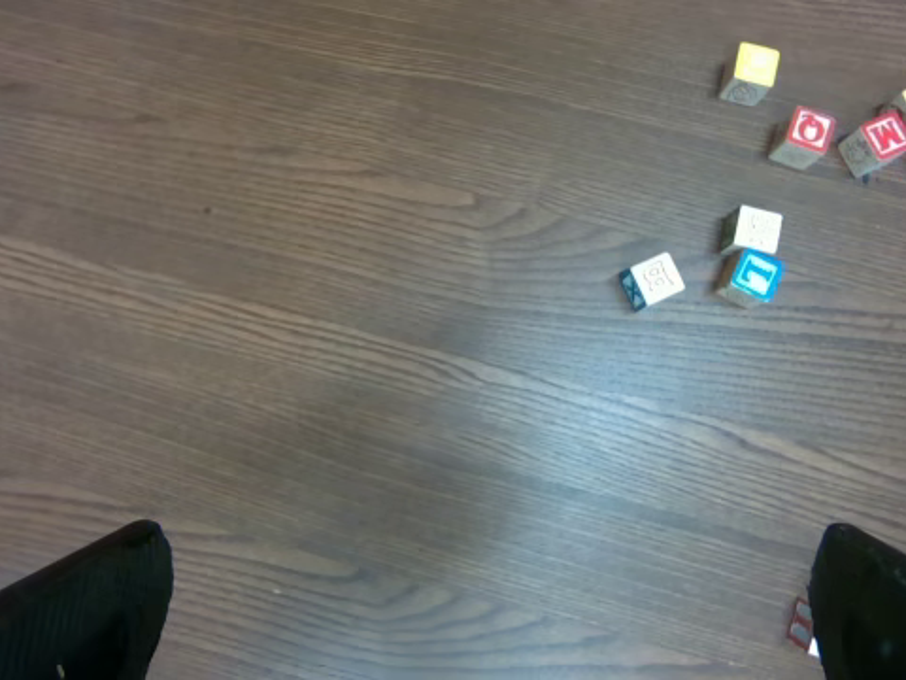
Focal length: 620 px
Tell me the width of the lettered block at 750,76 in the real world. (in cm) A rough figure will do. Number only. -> 4
